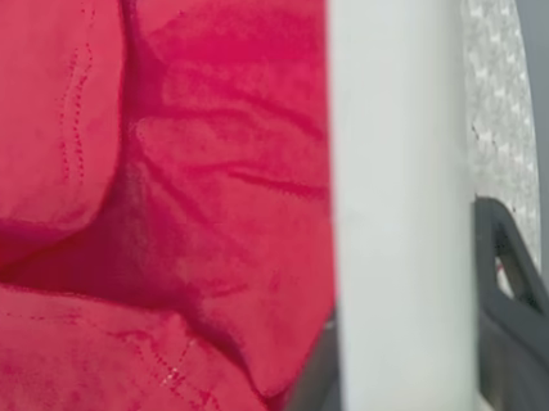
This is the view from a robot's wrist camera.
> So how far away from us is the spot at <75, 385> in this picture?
18.7 centimetres
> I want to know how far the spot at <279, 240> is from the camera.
17.1 centimetres
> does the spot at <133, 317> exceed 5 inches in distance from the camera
Yep
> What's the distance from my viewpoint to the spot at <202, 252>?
18.0 centimetres
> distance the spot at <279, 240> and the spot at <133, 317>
4.1 centimetres
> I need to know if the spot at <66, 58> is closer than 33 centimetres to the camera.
Yep
